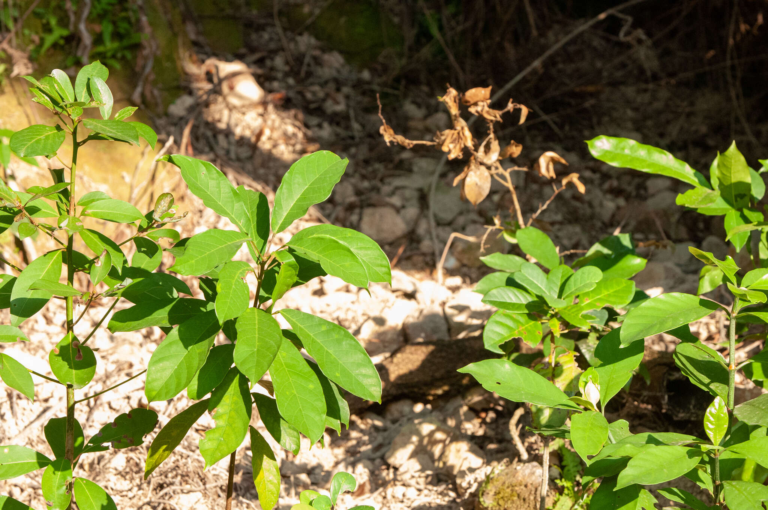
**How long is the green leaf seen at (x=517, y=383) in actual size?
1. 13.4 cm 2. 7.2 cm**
1

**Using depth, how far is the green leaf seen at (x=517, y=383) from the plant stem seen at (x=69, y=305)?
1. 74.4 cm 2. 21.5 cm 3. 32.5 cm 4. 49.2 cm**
4

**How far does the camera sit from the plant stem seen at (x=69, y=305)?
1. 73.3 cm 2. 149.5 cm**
1

